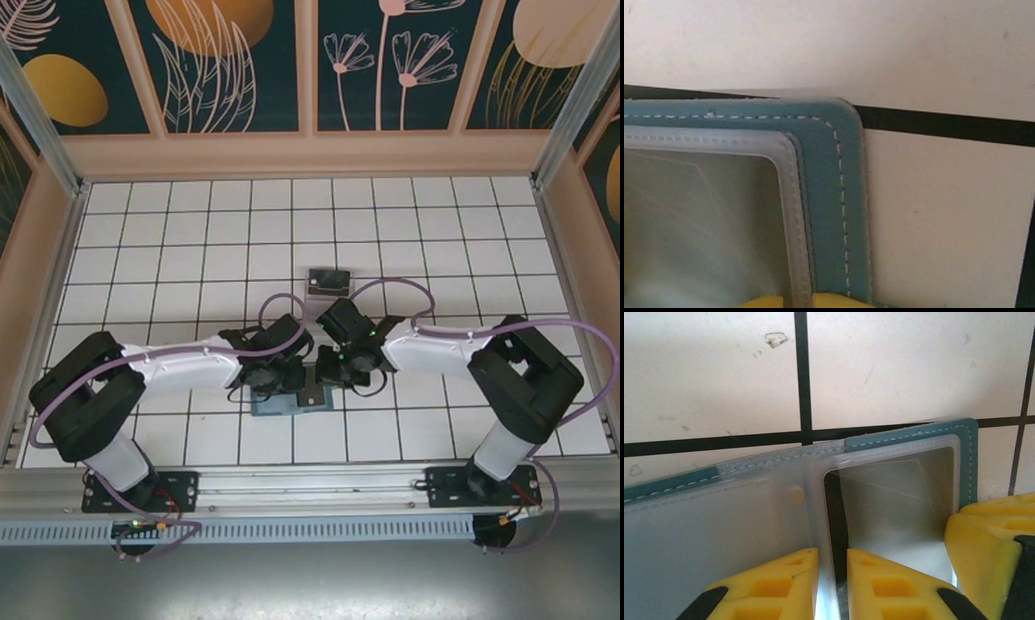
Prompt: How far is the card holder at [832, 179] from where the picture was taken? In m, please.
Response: 0.082 meters

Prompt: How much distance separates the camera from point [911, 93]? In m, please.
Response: 0.075 meters

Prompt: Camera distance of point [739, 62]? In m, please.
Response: 0.084 meters

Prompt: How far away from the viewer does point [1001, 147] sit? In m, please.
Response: 0.073 meters

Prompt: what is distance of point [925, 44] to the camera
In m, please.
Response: 0.072 meters

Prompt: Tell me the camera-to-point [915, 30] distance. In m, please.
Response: 0.071 meters

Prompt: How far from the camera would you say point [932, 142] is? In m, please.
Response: 0.077 meters

